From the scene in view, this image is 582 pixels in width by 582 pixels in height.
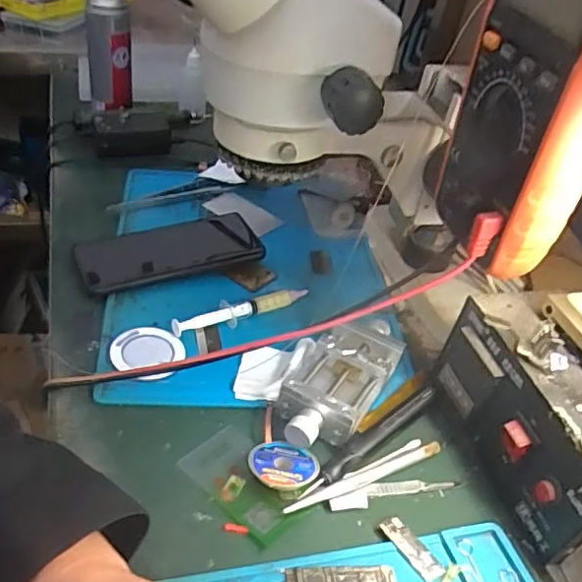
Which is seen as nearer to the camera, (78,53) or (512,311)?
(512,311)

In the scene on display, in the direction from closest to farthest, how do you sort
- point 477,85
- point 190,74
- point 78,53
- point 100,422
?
point 477,85 < point 100,422 < point 190,74 < point 78,53

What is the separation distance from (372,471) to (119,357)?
0.684 feet

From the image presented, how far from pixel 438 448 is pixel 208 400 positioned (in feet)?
0.555

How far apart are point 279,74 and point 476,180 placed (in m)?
0.137

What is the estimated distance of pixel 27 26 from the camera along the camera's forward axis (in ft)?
3.016

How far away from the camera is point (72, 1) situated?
91.3cm

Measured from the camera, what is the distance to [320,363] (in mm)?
451

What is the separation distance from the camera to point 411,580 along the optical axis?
334 mm

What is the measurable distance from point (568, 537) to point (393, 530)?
9.6cm

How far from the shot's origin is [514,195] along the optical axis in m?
0.332

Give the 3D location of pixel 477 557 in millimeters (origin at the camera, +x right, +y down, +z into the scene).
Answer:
(114, 166, 355)

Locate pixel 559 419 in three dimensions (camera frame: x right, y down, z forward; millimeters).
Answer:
(150, 75, 344)

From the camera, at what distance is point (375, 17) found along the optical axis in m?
0.384

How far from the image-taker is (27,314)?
1.264 metres

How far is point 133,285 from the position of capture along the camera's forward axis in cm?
50.7

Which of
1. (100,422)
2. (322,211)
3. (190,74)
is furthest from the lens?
(190,74)

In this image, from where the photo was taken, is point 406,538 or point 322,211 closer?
point 406,538

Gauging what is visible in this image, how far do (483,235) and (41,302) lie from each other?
1175 millimetres

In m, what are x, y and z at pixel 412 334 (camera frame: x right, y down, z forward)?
(0.103, 0.041, 0.524)

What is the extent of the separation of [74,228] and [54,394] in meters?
0.221

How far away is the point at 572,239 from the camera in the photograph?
61.9cm

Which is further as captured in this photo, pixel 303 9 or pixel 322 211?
pixel 322 211
